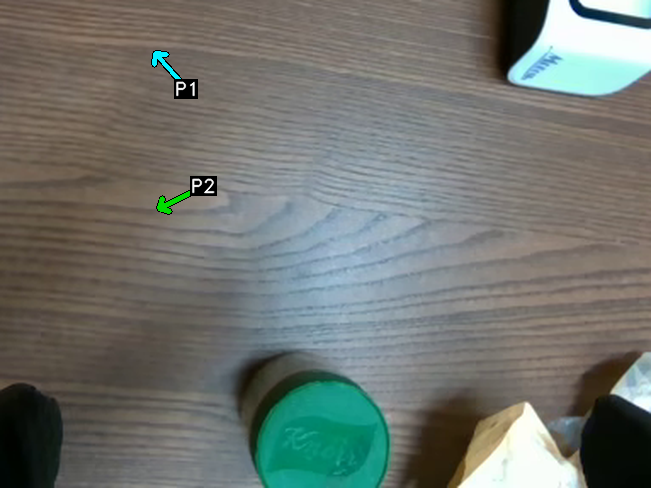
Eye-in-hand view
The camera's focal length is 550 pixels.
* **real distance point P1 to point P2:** 9.7cm
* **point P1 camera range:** 33.7cm
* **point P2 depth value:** 33.3cm
